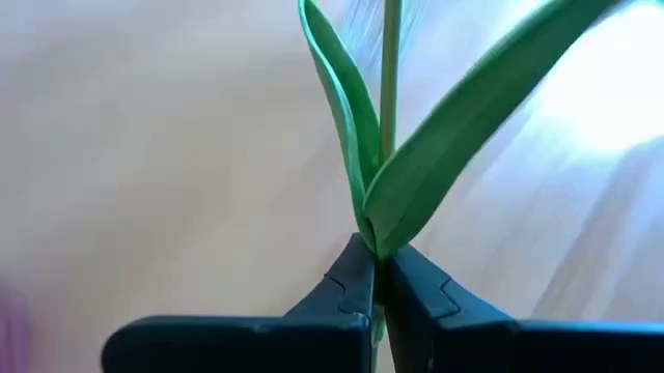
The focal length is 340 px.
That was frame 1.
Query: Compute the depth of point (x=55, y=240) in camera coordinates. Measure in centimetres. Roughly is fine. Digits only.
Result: 21
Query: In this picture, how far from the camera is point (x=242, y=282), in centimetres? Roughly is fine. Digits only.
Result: 22
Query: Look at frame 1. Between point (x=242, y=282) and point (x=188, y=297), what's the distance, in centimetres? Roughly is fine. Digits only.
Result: 3
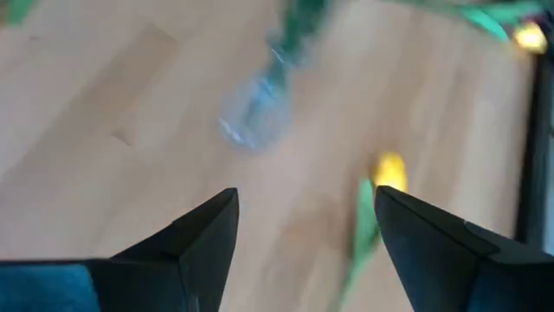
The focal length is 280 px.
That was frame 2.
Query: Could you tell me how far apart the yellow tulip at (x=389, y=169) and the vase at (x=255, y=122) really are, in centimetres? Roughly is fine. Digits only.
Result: 17
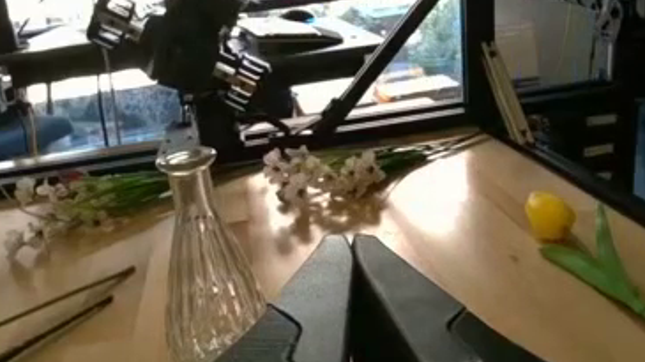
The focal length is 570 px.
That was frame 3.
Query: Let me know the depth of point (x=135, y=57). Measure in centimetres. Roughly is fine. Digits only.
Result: 56
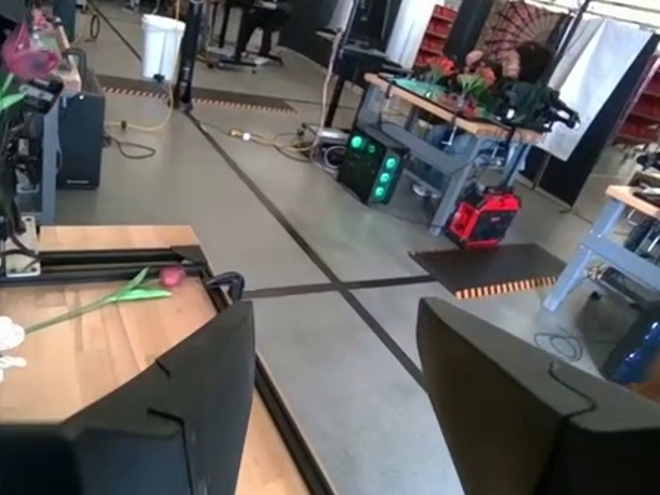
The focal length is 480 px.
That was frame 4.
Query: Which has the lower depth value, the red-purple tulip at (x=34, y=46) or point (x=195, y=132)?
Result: red-purple tulip at (x=34, y=46)
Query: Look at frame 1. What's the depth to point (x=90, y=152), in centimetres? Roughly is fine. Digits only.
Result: 23
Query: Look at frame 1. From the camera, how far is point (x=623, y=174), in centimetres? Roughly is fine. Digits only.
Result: 32
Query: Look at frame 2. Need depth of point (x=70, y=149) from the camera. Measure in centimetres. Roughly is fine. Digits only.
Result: 25
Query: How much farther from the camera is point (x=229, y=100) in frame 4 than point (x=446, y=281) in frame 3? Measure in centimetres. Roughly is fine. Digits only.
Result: 458
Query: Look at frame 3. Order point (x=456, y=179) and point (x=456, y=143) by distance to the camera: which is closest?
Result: point (x=456, y=179)
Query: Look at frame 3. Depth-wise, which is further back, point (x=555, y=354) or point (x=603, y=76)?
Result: point (x=603, y=76)
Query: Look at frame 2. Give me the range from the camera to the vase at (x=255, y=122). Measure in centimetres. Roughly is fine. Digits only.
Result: 31
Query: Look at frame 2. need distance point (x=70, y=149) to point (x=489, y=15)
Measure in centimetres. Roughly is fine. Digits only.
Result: 65
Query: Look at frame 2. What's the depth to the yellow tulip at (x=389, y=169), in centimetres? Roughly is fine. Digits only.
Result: 34
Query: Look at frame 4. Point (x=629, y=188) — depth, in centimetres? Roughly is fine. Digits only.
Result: 270
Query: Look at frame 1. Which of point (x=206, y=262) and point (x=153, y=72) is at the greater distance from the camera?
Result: point (x=153, y=72)
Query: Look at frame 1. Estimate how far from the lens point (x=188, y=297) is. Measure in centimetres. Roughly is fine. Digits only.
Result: 22
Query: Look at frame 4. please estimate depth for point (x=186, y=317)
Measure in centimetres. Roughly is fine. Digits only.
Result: 81
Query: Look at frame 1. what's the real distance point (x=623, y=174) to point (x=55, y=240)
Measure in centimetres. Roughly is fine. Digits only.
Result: 47
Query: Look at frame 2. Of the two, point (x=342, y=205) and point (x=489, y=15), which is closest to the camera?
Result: point (x=342, y=205)
